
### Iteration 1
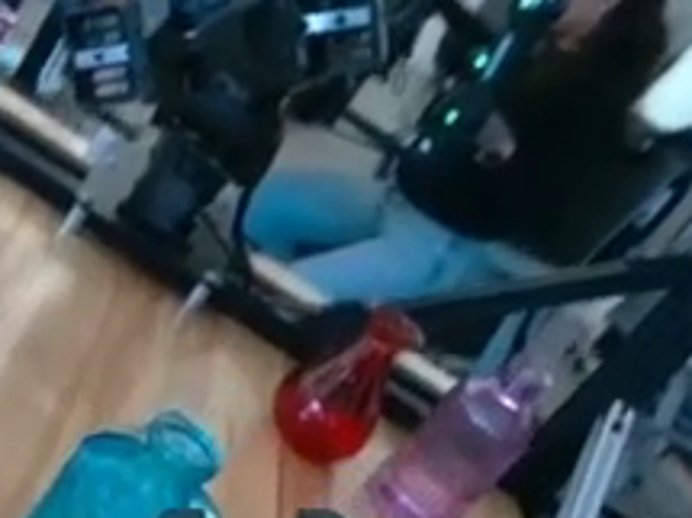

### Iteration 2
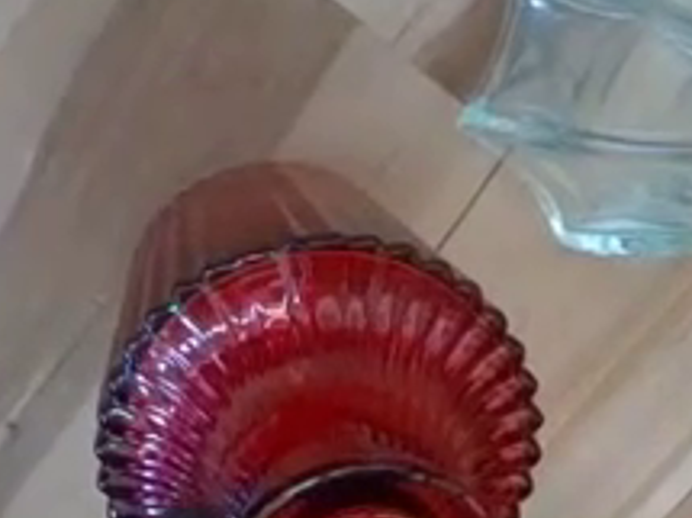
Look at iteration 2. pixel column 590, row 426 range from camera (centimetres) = 24
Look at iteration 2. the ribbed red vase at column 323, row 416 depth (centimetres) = 11
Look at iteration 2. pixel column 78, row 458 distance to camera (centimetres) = 22
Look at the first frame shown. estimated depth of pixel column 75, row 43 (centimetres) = 61
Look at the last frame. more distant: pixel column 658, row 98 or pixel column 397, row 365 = pixel column 658, row 98
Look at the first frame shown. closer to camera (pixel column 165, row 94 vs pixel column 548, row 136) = pixel column 165, row 94
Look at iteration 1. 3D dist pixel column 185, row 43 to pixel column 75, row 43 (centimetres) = 7
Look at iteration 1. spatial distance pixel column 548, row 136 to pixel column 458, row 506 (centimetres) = 192
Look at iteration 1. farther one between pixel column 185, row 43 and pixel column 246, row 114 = pixel column 246, row 114
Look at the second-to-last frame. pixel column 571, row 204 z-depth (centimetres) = 257
